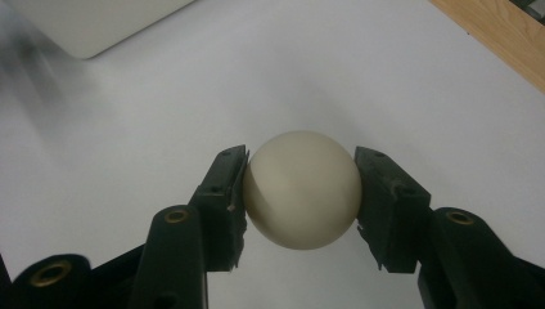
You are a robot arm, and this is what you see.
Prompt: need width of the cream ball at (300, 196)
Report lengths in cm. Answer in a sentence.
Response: The true width of the cream ball at (300, 196) is 3.7cm.

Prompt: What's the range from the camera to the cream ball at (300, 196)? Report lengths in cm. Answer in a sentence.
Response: The estimated depth of the cream ball at (300, 196) from the camera is 8.4cm.

